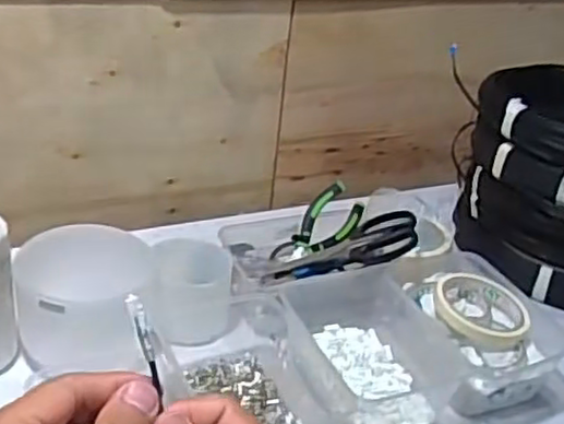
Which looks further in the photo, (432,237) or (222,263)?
(432,237)

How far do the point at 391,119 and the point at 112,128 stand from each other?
429 millimetres

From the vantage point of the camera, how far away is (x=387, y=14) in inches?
41.63

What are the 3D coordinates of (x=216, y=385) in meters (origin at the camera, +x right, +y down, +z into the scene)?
(-0.059, 0.156, 0.663)

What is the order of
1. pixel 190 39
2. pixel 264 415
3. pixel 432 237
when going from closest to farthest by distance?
pixel 264 415
pixel 432 237
pixel 190 39

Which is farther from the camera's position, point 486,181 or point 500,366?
point 486,181

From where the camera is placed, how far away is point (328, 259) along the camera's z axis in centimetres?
77.9

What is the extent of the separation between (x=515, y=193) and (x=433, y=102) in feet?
1.187

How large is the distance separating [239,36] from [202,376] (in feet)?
1.626

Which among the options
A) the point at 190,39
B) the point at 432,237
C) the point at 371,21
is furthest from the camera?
the point at 371,21

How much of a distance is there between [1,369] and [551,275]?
588mm

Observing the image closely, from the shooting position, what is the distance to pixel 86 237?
67.9 centimetres

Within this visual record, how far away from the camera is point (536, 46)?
1.239m

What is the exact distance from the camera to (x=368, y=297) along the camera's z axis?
2.473 ft

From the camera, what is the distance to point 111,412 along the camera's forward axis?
0.326 m

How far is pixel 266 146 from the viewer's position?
42.89 inches

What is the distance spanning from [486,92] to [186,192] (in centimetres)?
43.6

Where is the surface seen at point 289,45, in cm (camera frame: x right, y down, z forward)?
(1.1, -22.8, 102.5)

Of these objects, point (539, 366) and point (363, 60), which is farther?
point (363, 60)

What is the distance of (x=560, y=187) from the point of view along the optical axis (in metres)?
0.786

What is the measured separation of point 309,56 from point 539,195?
395 millimetres

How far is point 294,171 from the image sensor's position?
1.127m

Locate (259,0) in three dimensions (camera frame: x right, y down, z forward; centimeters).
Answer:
(-3.0, -27.4, 97.6)
